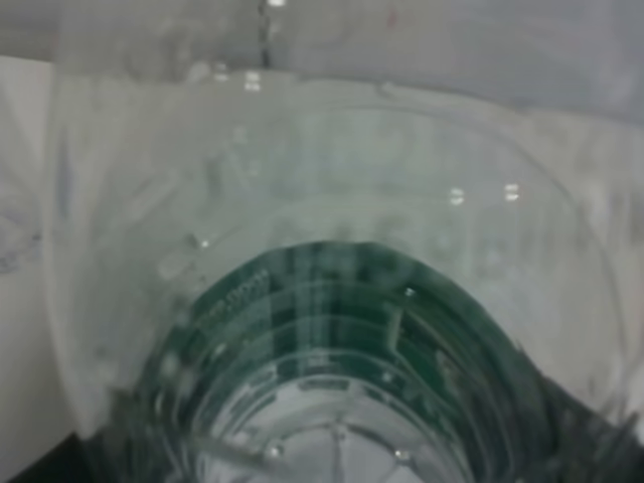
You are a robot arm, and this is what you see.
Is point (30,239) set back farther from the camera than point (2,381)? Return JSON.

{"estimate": true}

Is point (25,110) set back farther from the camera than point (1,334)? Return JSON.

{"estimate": true}

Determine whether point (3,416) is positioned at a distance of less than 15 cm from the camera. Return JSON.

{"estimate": false}

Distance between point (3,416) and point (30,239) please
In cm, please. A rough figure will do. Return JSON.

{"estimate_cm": 8}

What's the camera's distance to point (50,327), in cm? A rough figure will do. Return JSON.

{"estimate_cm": 26}

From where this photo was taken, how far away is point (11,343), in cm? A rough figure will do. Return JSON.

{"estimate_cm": 25}

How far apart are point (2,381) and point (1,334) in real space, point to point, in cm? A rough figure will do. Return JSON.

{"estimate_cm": 2}

